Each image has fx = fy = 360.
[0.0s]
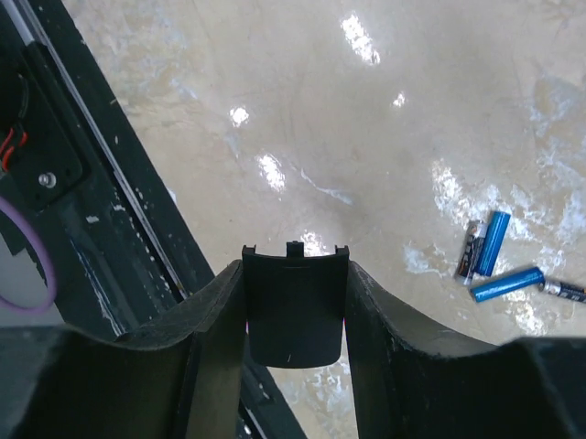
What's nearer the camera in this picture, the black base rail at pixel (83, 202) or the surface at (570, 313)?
the surface at (570, 313)
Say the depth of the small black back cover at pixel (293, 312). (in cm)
14.0 cm
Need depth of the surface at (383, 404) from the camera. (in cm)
6.8 cm
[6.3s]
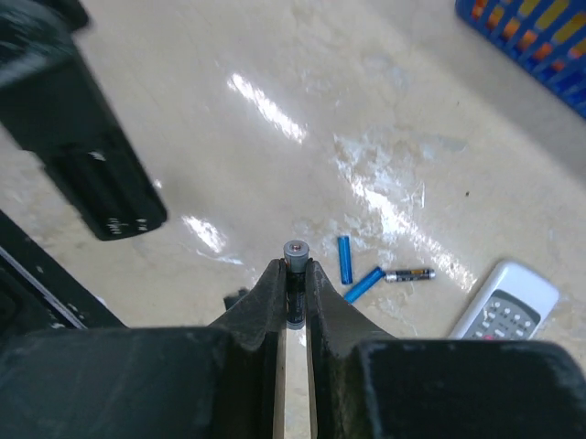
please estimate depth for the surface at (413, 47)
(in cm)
31.8 cm
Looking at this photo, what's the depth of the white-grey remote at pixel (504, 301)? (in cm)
29.9 cm
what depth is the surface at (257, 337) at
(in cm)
7.1 cm
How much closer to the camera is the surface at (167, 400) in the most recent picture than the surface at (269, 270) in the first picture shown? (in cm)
10.6 cm
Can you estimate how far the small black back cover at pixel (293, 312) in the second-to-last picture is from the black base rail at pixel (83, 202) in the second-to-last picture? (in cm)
25.8 cm
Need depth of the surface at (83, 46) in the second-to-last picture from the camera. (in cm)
30.7 cm
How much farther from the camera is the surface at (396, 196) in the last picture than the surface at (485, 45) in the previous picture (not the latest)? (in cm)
9.2 cm
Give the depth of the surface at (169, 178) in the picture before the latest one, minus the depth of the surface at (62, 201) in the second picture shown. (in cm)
-5.9 cm
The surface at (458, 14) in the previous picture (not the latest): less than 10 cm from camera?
no
